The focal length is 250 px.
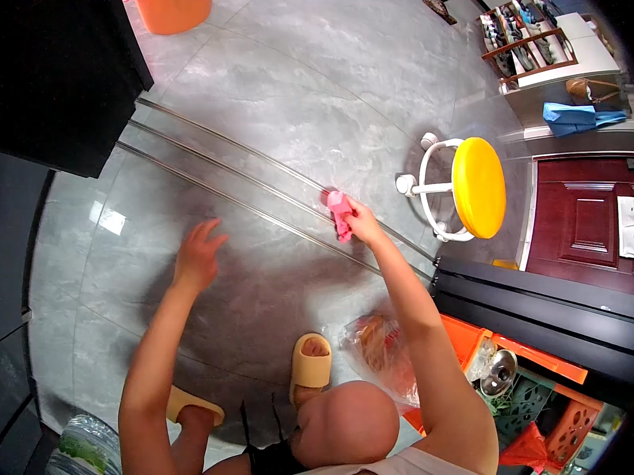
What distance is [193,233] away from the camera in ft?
1.260

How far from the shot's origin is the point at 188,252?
365mm

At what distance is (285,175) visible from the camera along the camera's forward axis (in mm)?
538

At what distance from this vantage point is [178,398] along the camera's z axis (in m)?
0.416

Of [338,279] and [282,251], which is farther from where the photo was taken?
[338,279]

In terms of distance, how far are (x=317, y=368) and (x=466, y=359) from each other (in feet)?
1.272

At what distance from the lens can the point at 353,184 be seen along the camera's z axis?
0.605 m

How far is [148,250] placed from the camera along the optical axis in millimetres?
439

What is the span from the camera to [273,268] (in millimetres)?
551

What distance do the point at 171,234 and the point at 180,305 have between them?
201mm

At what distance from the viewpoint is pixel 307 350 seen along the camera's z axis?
565mm

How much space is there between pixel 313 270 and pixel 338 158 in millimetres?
284

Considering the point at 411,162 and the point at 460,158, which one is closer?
the point at 460,158

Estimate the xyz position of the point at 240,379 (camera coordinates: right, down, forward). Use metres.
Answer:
(-0.191, 0.369, 0.532)

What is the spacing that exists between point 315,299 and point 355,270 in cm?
12.7

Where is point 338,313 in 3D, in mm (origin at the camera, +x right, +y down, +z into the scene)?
(58, 200, 621)

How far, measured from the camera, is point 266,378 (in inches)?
21.88

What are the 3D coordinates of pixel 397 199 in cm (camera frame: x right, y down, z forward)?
(23.0, -10.8, 66.0)

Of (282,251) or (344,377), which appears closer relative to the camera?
(282,251)

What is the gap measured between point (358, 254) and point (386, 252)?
0.530 ft

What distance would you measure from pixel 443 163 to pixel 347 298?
1.786 ft
